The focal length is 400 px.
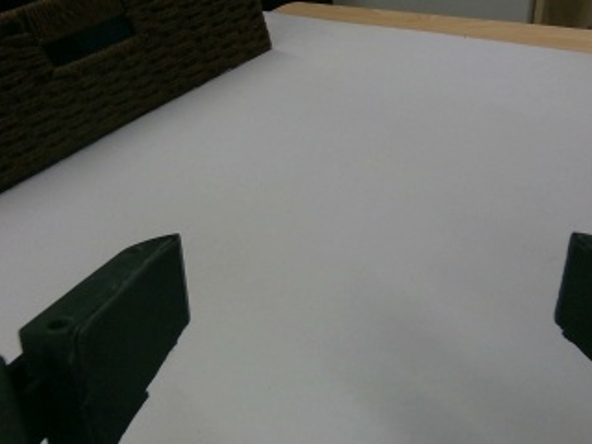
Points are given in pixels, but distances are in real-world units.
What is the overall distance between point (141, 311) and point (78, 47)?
1.305 feet

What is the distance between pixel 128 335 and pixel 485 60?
1.257ft

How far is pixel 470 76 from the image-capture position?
337 millimetres

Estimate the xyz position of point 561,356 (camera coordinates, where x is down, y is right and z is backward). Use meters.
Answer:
(0.056, 0.111, -0.157)

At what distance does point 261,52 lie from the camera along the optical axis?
490 mm

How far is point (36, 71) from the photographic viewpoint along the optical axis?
1.198 ft

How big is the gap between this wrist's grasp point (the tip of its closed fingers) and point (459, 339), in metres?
0.096

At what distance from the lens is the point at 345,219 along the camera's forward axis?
0.820 ft

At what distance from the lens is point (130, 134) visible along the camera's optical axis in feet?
1.370

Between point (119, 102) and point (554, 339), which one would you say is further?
point (119, 102)

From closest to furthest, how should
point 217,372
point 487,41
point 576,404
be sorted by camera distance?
point 576,404, point 217,372, point 487,41

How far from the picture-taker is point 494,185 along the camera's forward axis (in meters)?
0.236

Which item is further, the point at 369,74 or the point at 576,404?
the point at 369,74

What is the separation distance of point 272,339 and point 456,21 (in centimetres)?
46.0

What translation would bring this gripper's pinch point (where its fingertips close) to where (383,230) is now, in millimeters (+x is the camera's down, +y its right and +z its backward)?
(-1, 33, -123)

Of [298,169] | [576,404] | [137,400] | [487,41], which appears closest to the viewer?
[137,400]

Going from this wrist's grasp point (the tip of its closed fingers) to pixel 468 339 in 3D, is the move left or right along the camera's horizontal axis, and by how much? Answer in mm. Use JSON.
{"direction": "right", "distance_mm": 58}

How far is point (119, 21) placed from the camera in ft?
1.305

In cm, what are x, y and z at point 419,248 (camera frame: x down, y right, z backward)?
(1.5, 6.8, -21.7)

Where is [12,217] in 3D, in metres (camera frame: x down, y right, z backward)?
(-0.004, -0.233, -0.354)

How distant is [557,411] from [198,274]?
194 millimetres

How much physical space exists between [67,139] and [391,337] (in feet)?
1.196

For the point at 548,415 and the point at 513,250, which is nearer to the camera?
the point at 548,415

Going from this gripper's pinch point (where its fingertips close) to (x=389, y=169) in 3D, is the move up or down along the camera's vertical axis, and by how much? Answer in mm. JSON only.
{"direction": "up", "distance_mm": 43}

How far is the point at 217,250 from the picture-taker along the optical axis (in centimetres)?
26.0

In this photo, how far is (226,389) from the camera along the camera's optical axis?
0.623 feet

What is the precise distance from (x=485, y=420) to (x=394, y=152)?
18.7 centimetres
